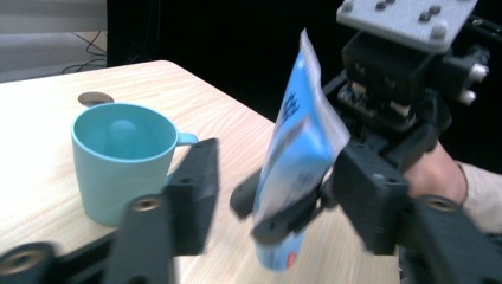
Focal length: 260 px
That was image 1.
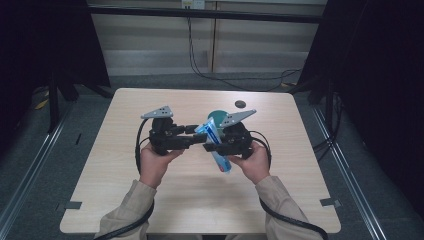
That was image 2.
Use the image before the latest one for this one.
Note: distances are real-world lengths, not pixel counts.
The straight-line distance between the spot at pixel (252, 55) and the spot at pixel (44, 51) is 1.443 m.
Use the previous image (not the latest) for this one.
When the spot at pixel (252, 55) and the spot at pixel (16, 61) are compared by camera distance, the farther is the spot at pixel (16, 61).
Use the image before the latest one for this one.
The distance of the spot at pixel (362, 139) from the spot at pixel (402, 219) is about 0.096 m.
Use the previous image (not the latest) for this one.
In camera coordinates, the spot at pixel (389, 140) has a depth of 0.147 m.
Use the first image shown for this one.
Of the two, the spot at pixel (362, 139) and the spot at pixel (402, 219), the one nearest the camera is the spot at pixel (402, 219).
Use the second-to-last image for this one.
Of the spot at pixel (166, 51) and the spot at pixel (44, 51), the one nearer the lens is the spot at pixel (166, 51).
